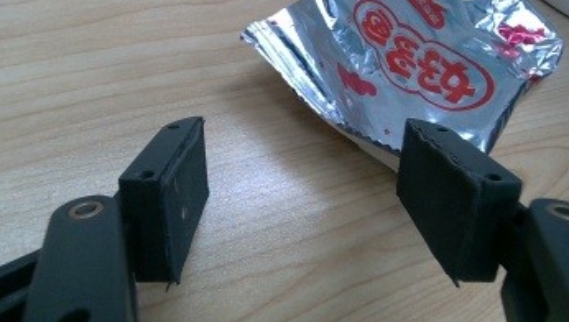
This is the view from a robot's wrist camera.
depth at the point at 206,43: 131 mm.
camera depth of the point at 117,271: 54 mm.
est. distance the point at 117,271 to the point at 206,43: 99 mm.
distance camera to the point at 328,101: 113 mm.
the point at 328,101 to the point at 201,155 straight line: 45 mm.
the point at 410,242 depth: 120 mm.
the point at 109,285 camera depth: 52 mm.
